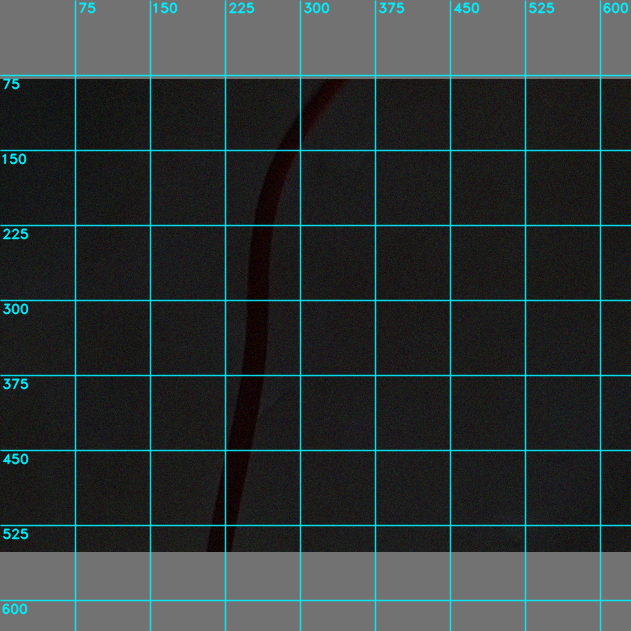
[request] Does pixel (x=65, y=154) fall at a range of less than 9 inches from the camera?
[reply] Yep.
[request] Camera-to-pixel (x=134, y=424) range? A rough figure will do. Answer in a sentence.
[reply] Measured from the camera, pixel (x=134, y=424) is 5 inches away.
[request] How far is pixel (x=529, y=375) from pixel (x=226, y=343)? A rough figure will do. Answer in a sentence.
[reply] Measured point to point, pixel (x=529, y=375) and pixel (x=226, y=343) are 2 inches apart.
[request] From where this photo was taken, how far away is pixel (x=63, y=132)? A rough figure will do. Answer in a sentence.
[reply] The camera is separated from pixel (x=63, y=132) by 5 inches.
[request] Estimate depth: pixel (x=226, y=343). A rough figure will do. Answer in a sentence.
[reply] In camera coordinates, pixel (x=226, y=343) has a depth of 5 inches.
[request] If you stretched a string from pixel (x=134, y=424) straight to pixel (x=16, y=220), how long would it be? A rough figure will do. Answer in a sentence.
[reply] The estimated distance from pixel (x=16, y=220) to pixel (x=134, y=424) is 2 inches.
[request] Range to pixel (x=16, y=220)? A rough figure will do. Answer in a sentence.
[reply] Pixel (x=16, y=220) lies at roughly 5 inches from the camera.
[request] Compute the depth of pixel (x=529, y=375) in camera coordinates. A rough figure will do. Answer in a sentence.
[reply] The camera depth at pixel (x=529, y=375) is 5 inches.
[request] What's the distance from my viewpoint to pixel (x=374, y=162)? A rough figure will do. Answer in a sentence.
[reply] Seen from the camera, pixel (x=374, y=162) lies at a depth of 6 inches.
